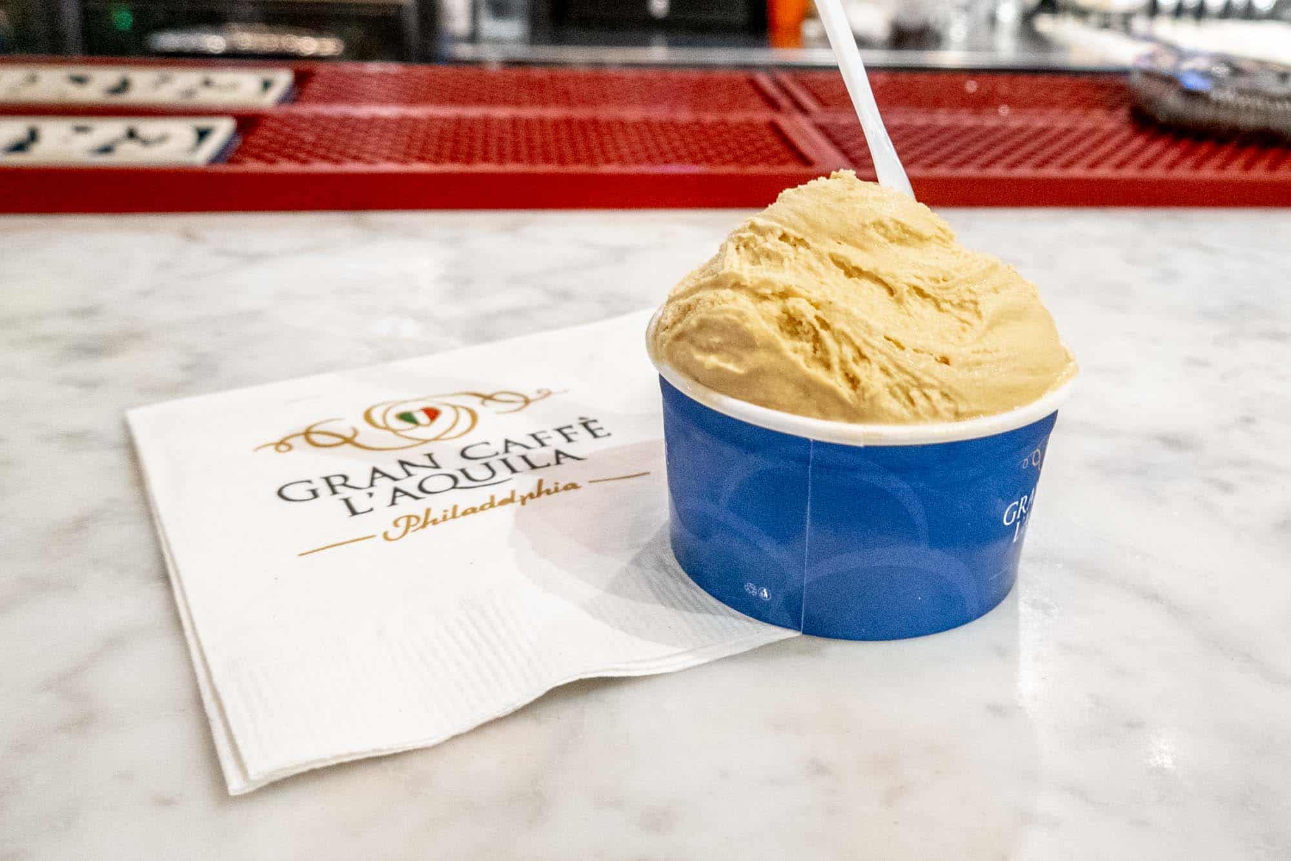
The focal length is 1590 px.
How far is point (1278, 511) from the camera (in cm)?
41.5
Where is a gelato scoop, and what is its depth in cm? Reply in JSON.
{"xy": [860, 314], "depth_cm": 34.8}
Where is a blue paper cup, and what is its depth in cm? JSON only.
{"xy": [851, 511], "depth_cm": 34.2}
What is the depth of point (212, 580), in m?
0.37
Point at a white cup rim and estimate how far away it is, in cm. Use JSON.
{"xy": [854, 428], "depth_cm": 33.0}
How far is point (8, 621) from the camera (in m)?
0.36
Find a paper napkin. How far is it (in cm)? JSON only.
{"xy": [422, 547], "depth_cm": 38.1}
